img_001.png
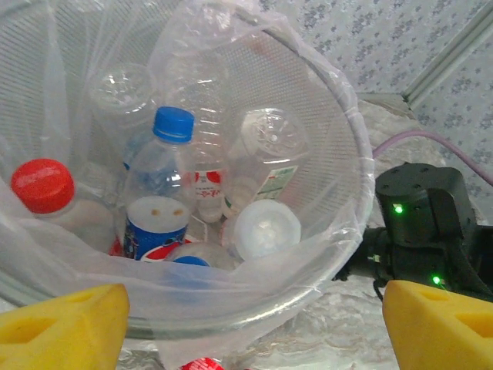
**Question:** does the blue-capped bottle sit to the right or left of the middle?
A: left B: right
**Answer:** A

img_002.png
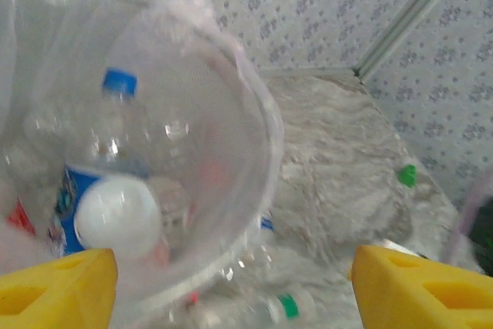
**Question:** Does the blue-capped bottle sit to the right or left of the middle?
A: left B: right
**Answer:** A

